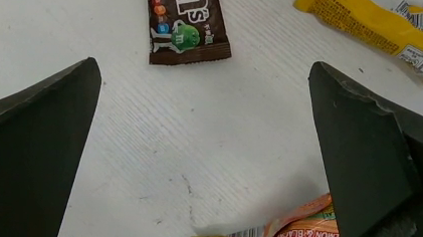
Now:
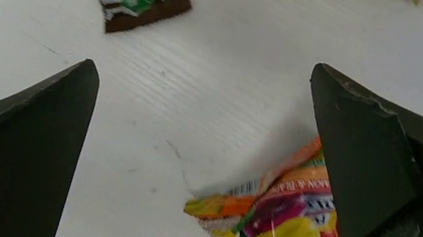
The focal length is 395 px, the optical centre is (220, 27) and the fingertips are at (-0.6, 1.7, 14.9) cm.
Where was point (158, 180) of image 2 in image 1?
[165, 212]
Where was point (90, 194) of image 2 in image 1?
[97, 214]
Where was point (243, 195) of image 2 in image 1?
out of view
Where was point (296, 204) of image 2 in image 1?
out of view
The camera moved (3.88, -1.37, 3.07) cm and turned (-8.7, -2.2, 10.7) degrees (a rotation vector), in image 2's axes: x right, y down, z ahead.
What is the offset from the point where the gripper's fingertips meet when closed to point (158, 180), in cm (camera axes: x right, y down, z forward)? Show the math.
In image 1: (165, 212)
Lens distortion: small
Without the rotation = (165, 212) rotated by (8.7, 2.2, -10.7) degrees = (211, 148)
Parallax in x = 211 - 158 = 53 px
Pixels from centre = 211 - 220 = -9 px
Depth = (focal length · move right - pixels from centre · move ahead) / parallax = (395 · 3.88 - (-9) · 3.07) / 53 = (1532.6 - (-27.63)) / 53 = 1560.23 / 53 = 29.4 cm
Right of the camera = (x - centre x) · depth / focal length = (158 - 220) · 29.4 / 395 = -4.6 cm
Down from the camera = (y - centre y) · depth / focal length = (180 - 27) · 29.4 / 395 = 11.4 cm
From the fingertips = (right, down, depth) - fingertips = (-4.6, 11.4, 29.4) - (-0.6, 1.7, 14.9) = (-4.0, 9.7, 14.5) cm
Between the fingers? no
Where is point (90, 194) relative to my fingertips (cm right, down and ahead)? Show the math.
In image 1: (97, 214)
Lens distortion: small
Without the rotation = (97, 214) rotated by (8.7, 2.2, -10.7) degrees = (149, 160)
Parallax in x = 149 - 90 = 59 px
Pixels from centre = 149 - 220 = -71 px
Depth = (focal length · move right - pixels from centre · move ahead) / parallax = (395 · 3.88 - (-71) · 3.07) / 59 = (1532.6 - (-217.97)) / 59 = 1750.57 / 59 = 29.7 cm
Right of the camera = (x - centre x) · depth / focal length = (90 - 220) · 29.7 / 395 = -9.8 cm
Down from the camera = (y - centre y) · depth / focal length = (194 - 27) · 29.7 / 395 = 12.6 cm
From the fingertips = (right, down, depth) - fingertips = (-9.8, 12.6, 29.7) - (-0.6, 1.7, 14.9) = (-9.2, 10.9, 14.8) cm
Between the fingers? no
